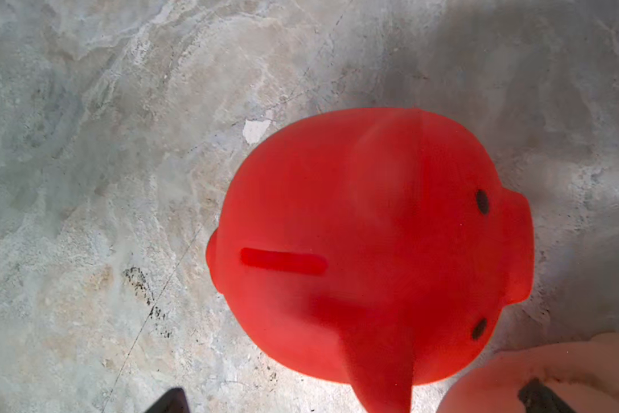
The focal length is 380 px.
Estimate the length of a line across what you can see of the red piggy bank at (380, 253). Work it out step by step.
Physical size ≈ 10.0 cm
Opposite edges: (258, 147), (484, 343)
Apparent size = √((484 − 258)² + (343 − 147)²) = 299 px
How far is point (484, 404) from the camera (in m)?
0.14
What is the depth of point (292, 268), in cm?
11.6
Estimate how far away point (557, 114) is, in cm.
18.8
